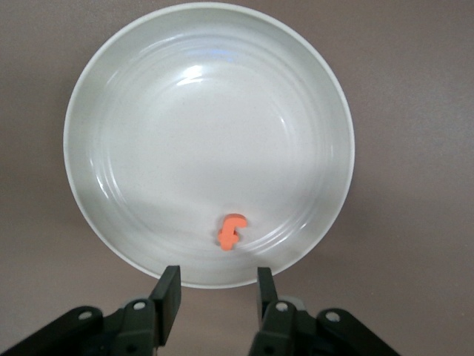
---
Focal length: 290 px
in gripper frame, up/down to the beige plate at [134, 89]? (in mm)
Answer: 117mm up
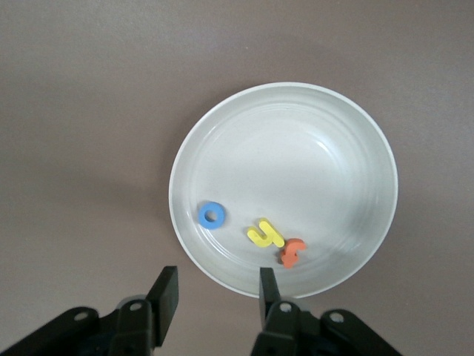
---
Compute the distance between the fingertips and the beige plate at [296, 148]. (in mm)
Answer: 142mm
